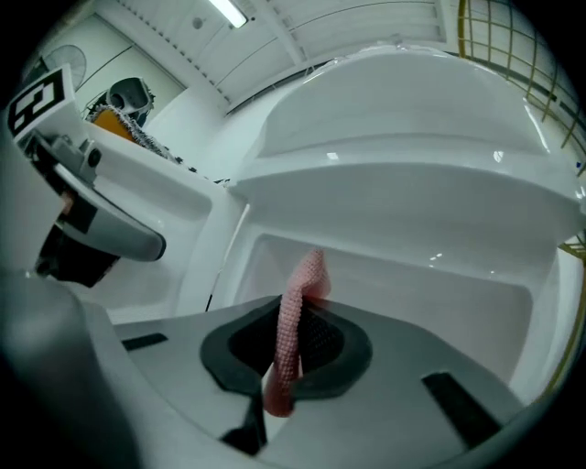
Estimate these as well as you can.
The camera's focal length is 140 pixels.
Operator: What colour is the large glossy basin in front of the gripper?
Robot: White
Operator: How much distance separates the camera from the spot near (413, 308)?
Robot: Approximately 5.9 inches.
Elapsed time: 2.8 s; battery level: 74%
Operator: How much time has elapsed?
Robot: The elapsed time is 2.8 s.
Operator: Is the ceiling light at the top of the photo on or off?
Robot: On
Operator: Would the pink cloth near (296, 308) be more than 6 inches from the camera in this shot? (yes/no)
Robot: No.
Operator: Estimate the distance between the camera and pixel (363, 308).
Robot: Approximately 7.6 inches.
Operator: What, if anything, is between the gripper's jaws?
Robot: A pink textured cloth is between the gripper's jaws.
